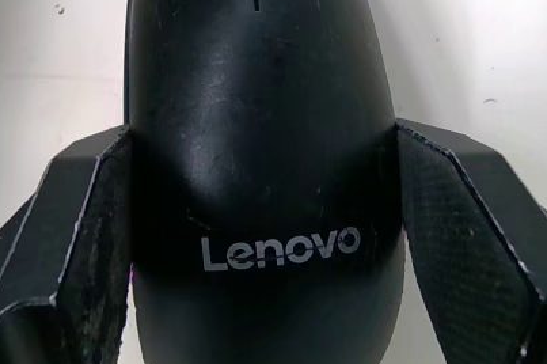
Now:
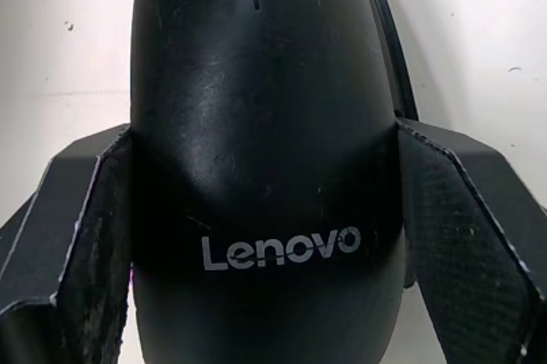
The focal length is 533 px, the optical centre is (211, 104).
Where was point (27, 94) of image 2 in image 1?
[15, 74]
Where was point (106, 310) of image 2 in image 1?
on the gripper
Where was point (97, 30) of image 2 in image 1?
[89, 14]
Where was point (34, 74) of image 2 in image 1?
[23, 54]
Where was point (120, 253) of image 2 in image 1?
on the gripper
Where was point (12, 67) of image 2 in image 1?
[2, 45]
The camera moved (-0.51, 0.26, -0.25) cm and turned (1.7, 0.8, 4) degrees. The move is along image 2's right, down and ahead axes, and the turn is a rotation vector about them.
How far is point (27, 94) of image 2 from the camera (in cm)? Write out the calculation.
Match in image 1: (15, 74)
Lens distortion: small
With the camera's turn undone = (15, 74) rotated by (-1.7, -0.8, -4) degrees = (6, 104)
Disparity in x = 6 - 27 = -21 px
Pixels from centre = 6 - 211 = -205 px
Depth = (focal length * move right - pixels from centre * move ahead) / disparity = (533 * (-0.51) - (-205) * (-0.25)) / (-21) = (-271.83 - 51.25) / (-21) = -323.08 / (-21) = 15.4 cm
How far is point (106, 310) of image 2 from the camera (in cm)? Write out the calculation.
Match in image 1: it moves with the camera, so can't triangulate
Depth by eye: about 7.1 cm
